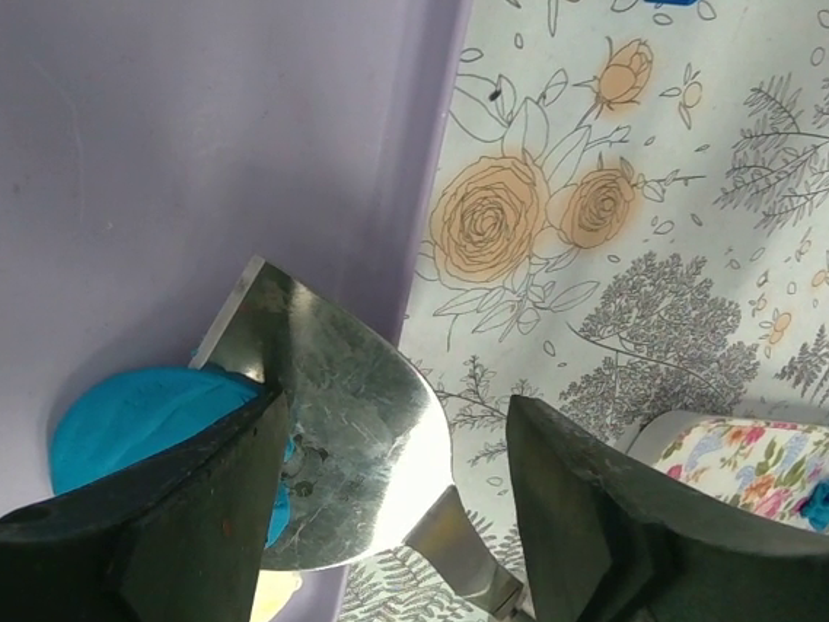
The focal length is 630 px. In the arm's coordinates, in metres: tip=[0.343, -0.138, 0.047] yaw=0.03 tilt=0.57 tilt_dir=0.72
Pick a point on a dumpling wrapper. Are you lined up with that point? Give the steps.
Dumpling wrapper: at (127, 428)
Where the gripper would land: (384, 405)
Gap right in the picture ≈ -0.057 m
Gap up in the picture ≈ 0.001 m
Picture right, in the arm's axes = (cos(yaw), sin(yaw)) = (cos(0.03), sin(0.03)) = (1.000, 0.030)
Picture up, in the arm's axes = (-sin(yaw), cos(yaw)) = (-0.030, 1.000)
Move = gap right × picture right + gap up × picture up = -0.057 × (1.000, 0.030) + 0.001 × (-0.030, 1.000) = (-0.057, -0.001) m
Goal = tip + move = (0.343, -0.138) + (-0.057, -0.001) = (0.286, -0.139) m
Length of the move = √((-0.057)² + (-0.001)²) = 0.057 m
Lined up (within 0.02 m)? 0.057 ≥ 0.02, so no
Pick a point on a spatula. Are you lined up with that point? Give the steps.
Spatula: at (353, 414)
Where the gripper would land: (384, 405)
Gap right in the picture ≈ -0.007 m
Gap up in the picture ≈ -0.003 m
Picture right, in the arm's axes = (cos(yaw), sin(yaw)) = (cos(0.03), sin(0.03)) = (1.000, 0.030)
Picture up, in the arm's axes = (-sin(yaw), cos(yaw)) = (-0.030, 1.000)
Move = gap right × picture right + gap up × picture up = -0.007 × (1.000, 0.030) + (-0.003) × (-0.030, 1.000) = (-0.007, -0.003) m
Goal = tip + move = (0.343, -0.138) + (-0.007, -0.003) = (0.336, -0.141) m
Length of the move = √((-0.007)² + (-0.003)²) = 0.008 m
Lined up (within 0.02 m)? 0.008 < 0.02, so yes
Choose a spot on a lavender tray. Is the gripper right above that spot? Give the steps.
Lavender tray: at (69, 152)
Where the gripper would land: (384, 405)
Gap right in the picture ≈ -0.054 m
Gap up in the picture ≈ 0.060 m
Picture right, in the arm's axes = (cos(yaw), sin(yaw)) = (cos(0.03), sin(0.03)) = (1.000, 0.030)
Picture up, in the arm's axes = (-sin(yaw), cos(yaw)) = (-0.030, 1.000)
Move = gap right × picture right + gap up × picture up = -0.054 × (1.000, 0.030) + 0.060 × (-0.030, 1.000) = (-0.056, 0.058) m
Goal = tip + move = (0.343, -0.138) + (-0.056, 0.058) = (0.287, -0.080) m
Length of the move = √((-0.056)² + 0.058²) = 0.081 m
Lined up (within 0.02 m)? 0.081 ≥ 0.02, so no
